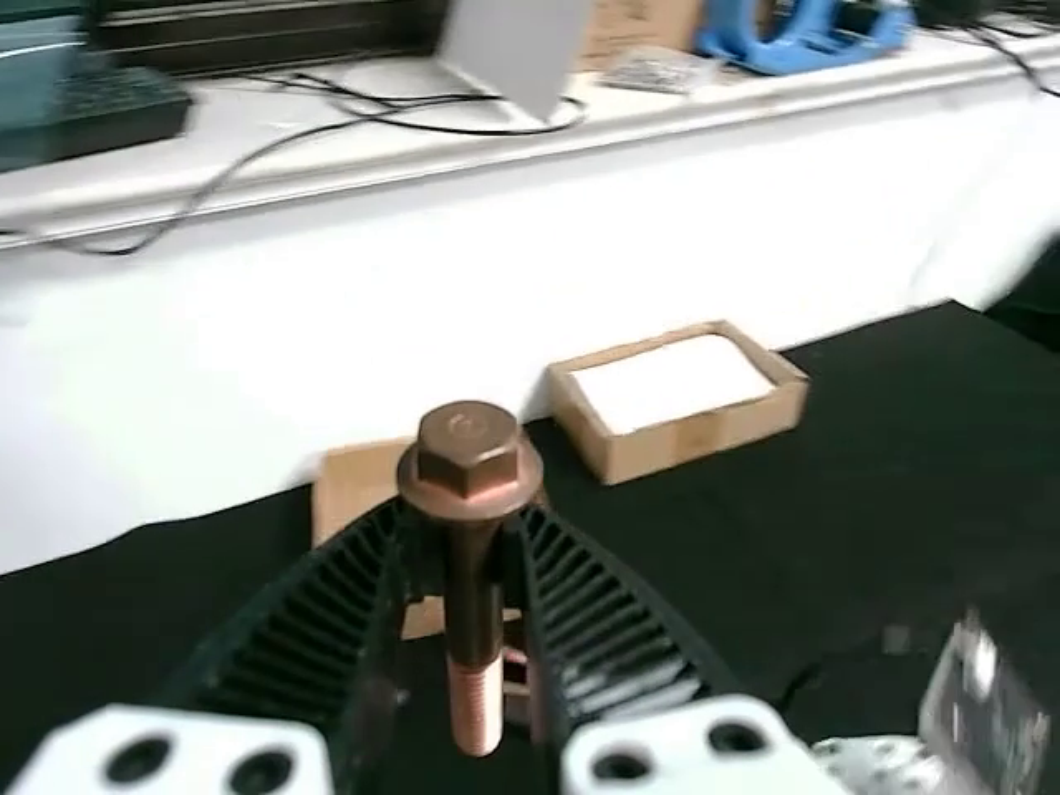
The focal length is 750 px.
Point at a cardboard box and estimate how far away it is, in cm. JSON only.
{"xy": [671, 443], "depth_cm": 57.4}
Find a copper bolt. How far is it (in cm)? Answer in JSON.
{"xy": [469, 472], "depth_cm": 10.9}
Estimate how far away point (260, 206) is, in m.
0.456
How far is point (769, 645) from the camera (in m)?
0.458
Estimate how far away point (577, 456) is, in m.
0.593
